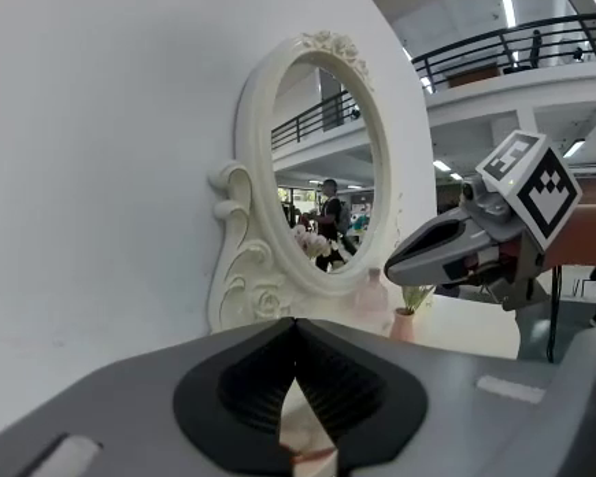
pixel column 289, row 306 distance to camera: 401 mm
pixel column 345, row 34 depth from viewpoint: 422 mm
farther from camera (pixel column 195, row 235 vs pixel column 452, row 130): pixel column 452, row 130
